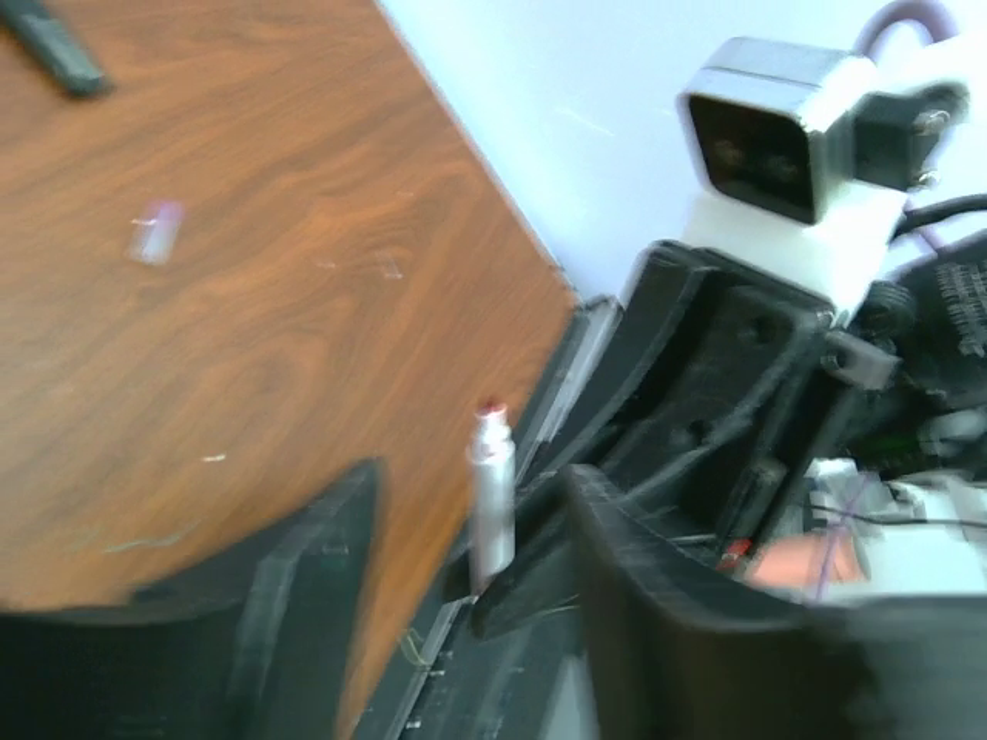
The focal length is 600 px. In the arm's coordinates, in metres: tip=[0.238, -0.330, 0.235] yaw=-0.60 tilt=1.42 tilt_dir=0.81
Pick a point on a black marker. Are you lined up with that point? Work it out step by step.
Black marker: pixel (42, 34)
Where the gripper would land if lowered vertically: (470, 474)
Offset right in the picture: about -0.127 m
Offset up in the picture: about 0.258 m
Picture right, in the arm's axes = (cos(yaw), sin(yaw)) = (cos(-0.60), sin(-0.60)) = (0.825, -0.565)
Picture up, in the arm's axes = (-sin(yaw), cos(yaw)) = (0.565, 0.825)
Move = offset right * picture right + offset up * picture up = -0.127 * (0.825, -0.565) + 0.258 * (0.565, 0.825) = (0.041, 0.285) m
New position = tip + move = (0.238, -0.330) + (0.041, 0.285) = (0.279, -0.045) m
Length of the move = sqrt(0.041^2 + 0.285^2) = 0.288 m
Lined up (within 0.02 m)? 0.288 >= 0.02, so no
